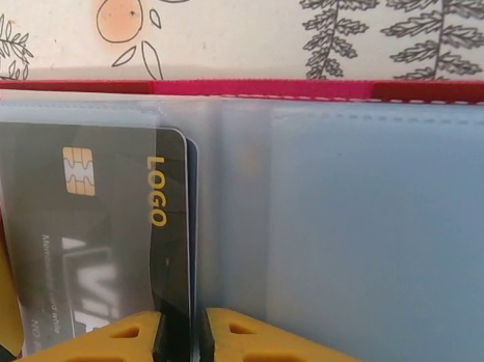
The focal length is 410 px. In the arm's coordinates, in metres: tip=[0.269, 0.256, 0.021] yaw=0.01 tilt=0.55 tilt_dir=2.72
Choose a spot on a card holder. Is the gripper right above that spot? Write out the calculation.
Card holder: at (368, 246)
Going straight down, the gripper lands at: (184, 330)
Gap right in the image: about 0.036 m
Gap up in the image: about 0.026 m
Image right, in the arm's axes = (cos(yaw), sin(yaw)) = (cos(0.01), sin(0.01)) = (1.000, 0.010)
Image up, in the arm's axes = (-sin(yaw), cos(yaw)) = (-0.010, 1.000)
Move = gap right * image right + gap up * image up = 0.036 * (1.000, 0.010) + 0.026 * (-0.010, 1.000) = (0.036, 0.026) m
Goal = tip + move = (0.269, 0.256) + (0.036, 0.026) = (0.305, 0.282) m
Distance to move = sqrt(0.036^2 + 0.026^2) = 0.044 m
Lined up (within 0.02 m)? 0.044 >= 0.02, so no
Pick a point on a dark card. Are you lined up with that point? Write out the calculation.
Dark card: at (99, 215)
Going straight down, the gripper lands at: (184, 330)
Gap right in the image: about -0.021 m
Gap up in the image: about 0.025 m
Image right, in the arm's axes = (cos(yaw), sin(yaw)) = (cos(0.01), sin(0.01)) = (1.000, 0.010)
Image up, in the arm's axes = (-sin(yaw), cos(yaw)) = (-0.010, 1.000)
Move = gap right * image right + gap up * image up = -0.021 * (1.000, 0.010) + 0.025 * (-0.010, 1.000) = (-0.021, 0.025) m
Goal = tip + move = (0.269, 0.256) + (-0.021, 0.025) = (0.248, 0.281) m
Distance to move = sqrt((-0.021)^2 + 0.025^2) = 0.033 m
Lined up (within 0.02 m)? 0.033 >= 0.02, so no
